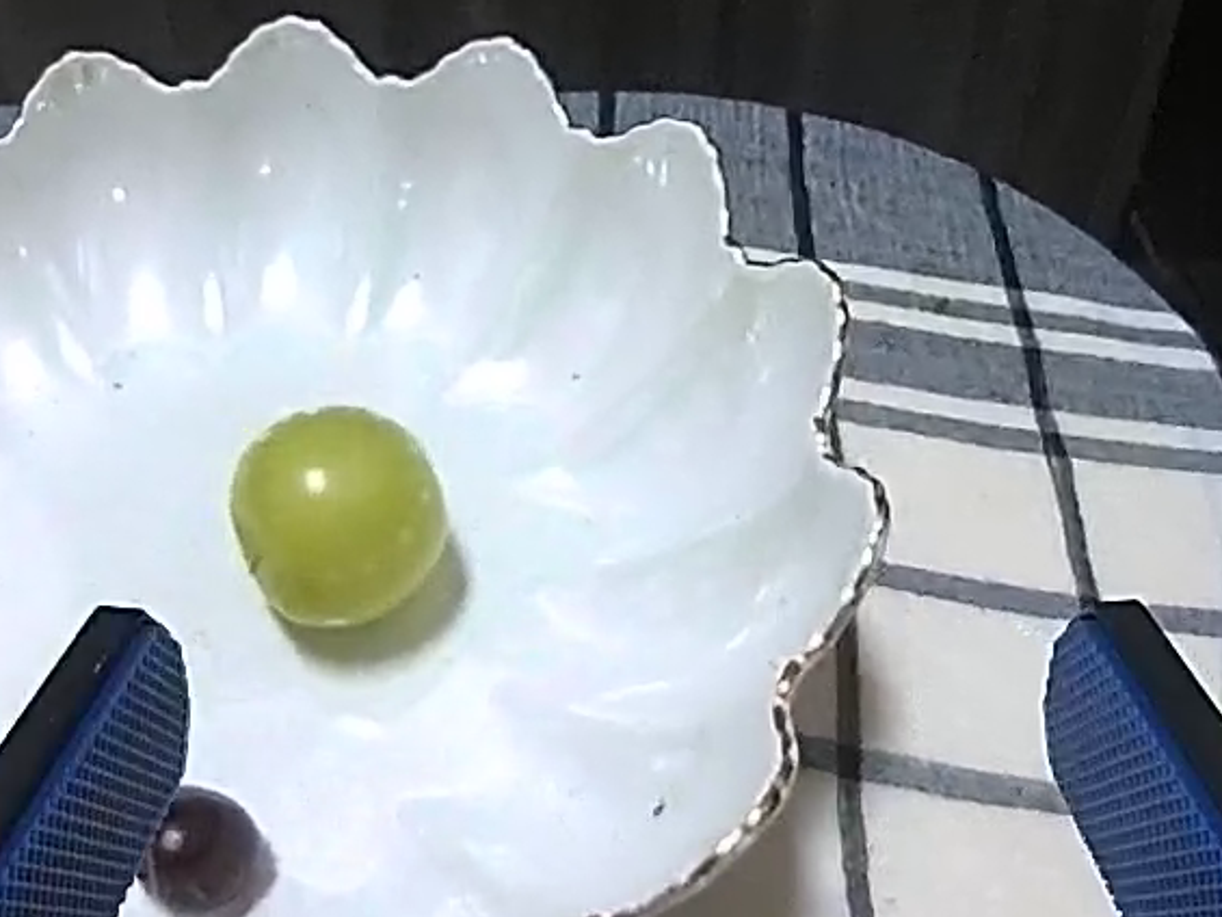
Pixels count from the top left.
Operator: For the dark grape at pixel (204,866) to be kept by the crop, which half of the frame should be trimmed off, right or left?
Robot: Right.
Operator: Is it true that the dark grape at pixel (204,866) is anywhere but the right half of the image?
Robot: Yes.
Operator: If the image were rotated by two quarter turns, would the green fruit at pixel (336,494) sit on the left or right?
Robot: Right.
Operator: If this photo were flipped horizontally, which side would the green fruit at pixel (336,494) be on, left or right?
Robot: Right.
